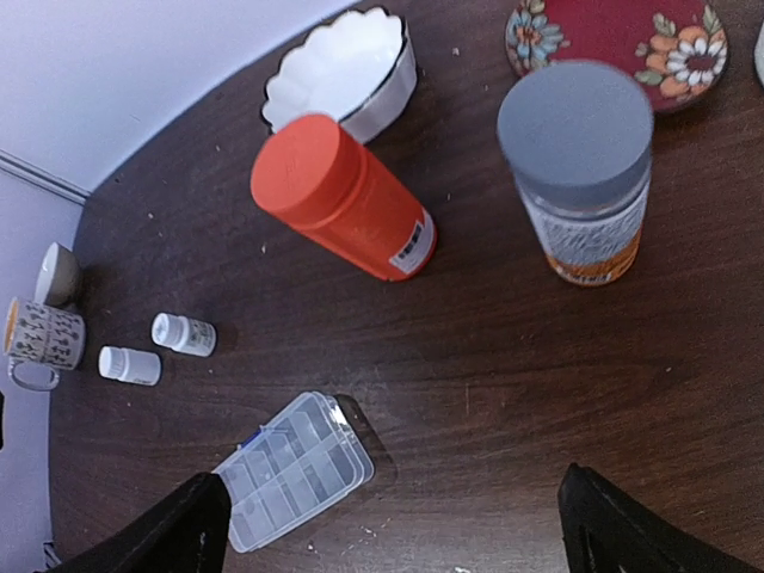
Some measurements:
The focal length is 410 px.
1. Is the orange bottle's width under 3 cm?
No.
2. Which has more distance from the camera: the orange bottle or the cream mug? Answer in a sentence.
Comparing the cream mug with the orange bottle, the object at greater depth is the cream mug.
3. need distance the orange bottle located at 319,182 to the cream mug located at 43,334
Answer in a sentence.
Going straight from the orange bottle located at 319,182 to the cream mug located at 43,334 covers 52.6 cm.
